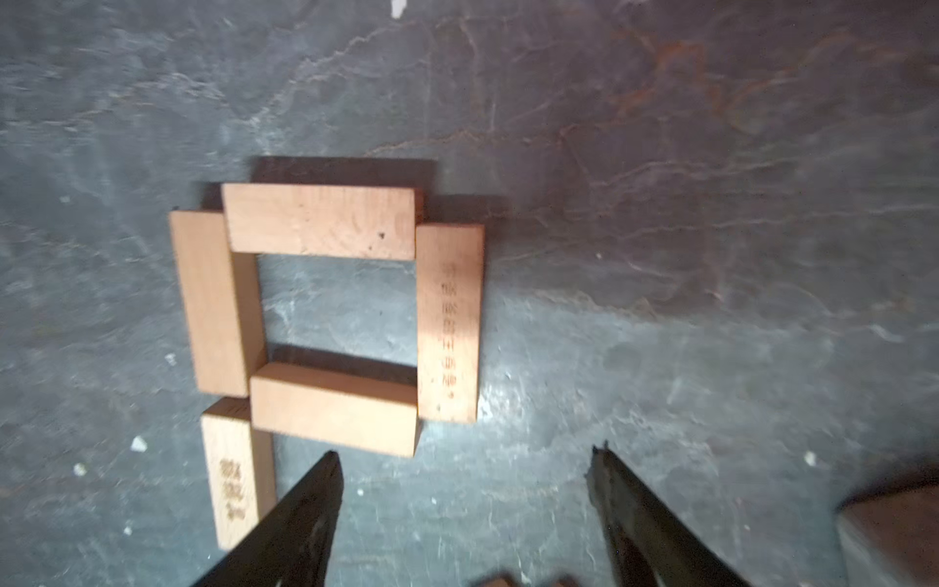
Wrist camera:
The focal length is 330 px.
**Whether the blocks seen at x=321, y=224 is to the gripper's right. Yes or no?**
no

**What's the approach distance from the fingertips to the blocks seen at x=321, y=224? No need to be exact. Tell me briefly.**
59 mm along the approach axis.

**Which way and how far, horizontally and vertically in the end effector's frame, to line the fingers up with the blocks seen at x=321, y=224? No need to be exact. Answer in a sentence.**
It's 56 mm left and 52 mm up in the gripper's frame.

